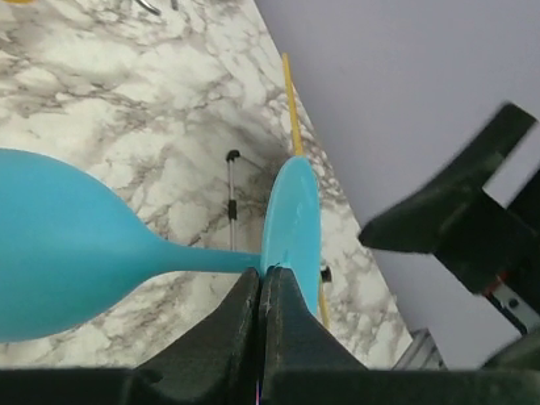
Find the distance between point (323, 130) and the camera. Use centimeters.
95.9 centimeters.
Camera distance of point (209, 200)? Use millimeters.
634 millimeters.
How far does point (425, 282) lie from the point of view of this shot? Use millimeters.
915 millimeters.
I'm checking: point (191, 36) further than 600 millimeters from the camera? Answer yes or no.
Yes.
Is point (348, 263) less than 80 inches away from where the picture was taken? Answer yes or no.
Yes.
